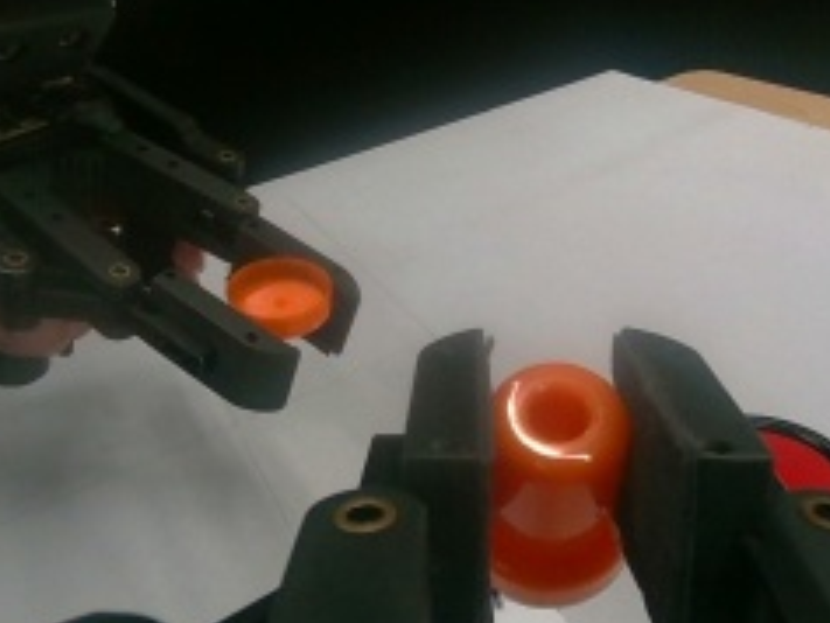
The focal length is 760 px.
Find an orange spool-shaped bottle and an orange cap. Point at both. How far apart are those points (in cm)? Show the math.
Orange spool-shaped bottle: at (562, 421), depth ≈ 9.5 cm
Orange cap: at (278, 288), depth ≈ 19.4 cm
Difference in the image plane ≈ 6.7 cm
Depth difference = 19.4 - 9.5 = 9.9 cm
Total distance = √(difference in the image plane² + depth difference²) = √(6.7² + 9.9²) = 12.0 cm
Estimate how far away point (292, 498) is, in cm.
26.8
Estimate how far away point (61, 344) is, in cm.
24.2
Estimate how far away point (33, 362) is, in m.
0.253
